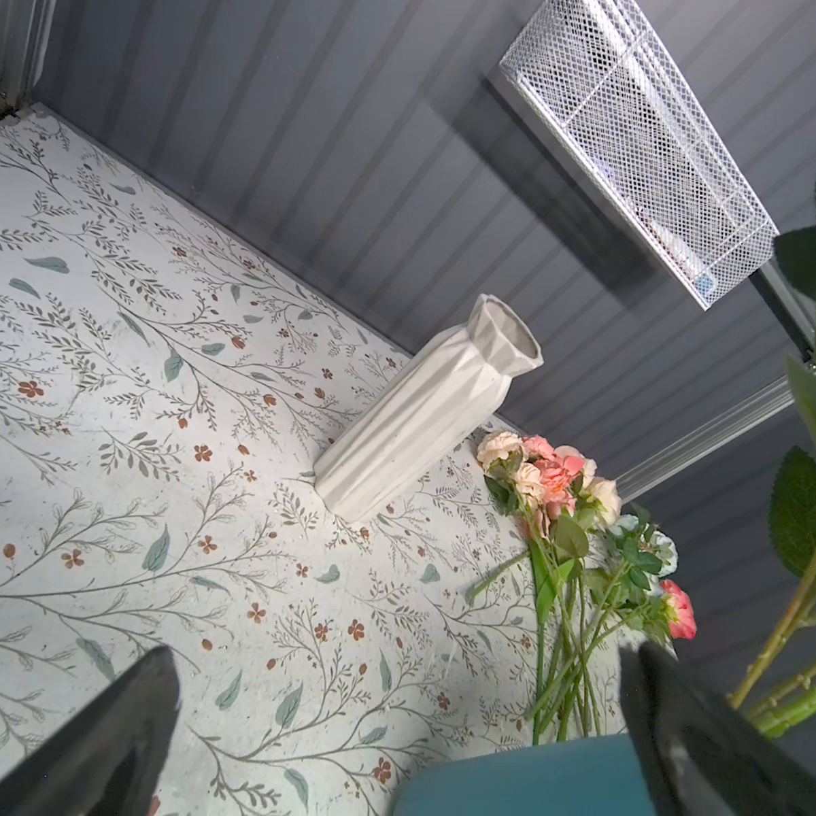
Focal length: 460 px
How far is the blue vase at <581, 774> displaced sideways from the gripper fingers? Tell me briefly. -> 0.099 meters to the right.
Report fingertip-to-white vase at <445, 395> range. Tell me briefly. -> I'd put it at 0.281 meters.
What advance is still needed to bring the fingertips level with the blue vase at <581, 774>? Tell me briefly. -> About 0.077 meters, forward only.
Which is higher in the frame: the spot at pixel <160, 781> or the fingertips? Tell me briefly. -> In the frame, the fingertips appear higher than the spot at pixel <160, 781>.
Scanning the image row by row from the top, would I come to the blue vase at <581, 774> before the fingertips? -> No.
